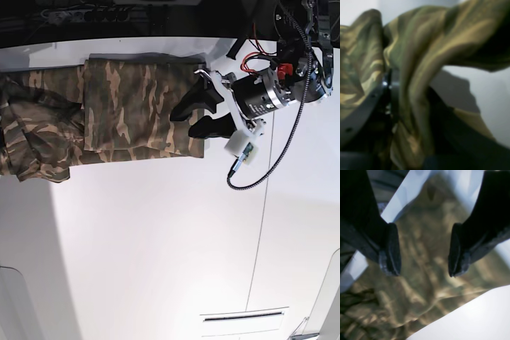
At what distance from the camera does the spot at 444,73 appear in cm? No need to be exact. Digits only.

18

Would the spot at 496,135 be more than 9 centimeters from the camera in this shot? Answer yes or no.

yes

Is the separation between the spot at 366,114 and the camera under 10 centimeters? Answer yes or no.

yes

